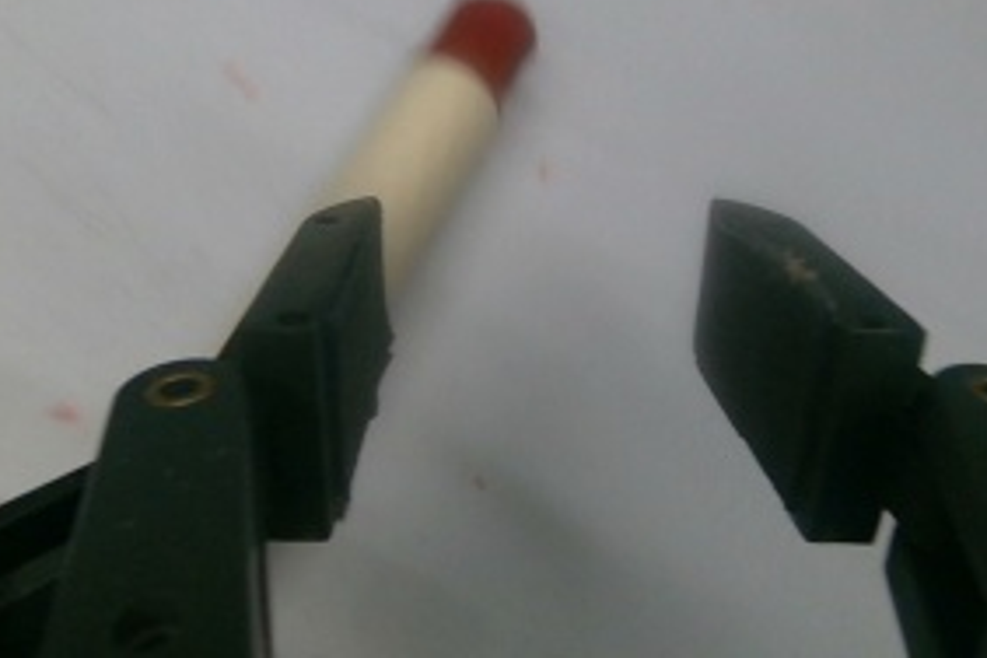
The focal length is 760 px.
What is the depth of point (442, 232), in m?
0.164
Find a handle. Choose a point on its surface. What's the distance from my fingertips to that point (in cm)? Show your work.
Where the fingertips would meet: at (542, 282), depth ≈ 11.2 cm
Handle: at (418, 162), depth ≈ 16.0 cm
Forward = object depth − fingertip depth = 16.0 − 11.2 = 4.8 cm
Right of the fingertips ≈ -2.2 cm
Down from the fingertips ≈ -2.2 cm
Straight-line distance = √(forward² + right² + down²) = √(4.8² + (-2.2)² + (-2.2)²) = 5.7 cm
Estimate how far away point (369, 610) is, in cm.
12.5
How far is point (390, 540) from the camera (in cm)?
13.1
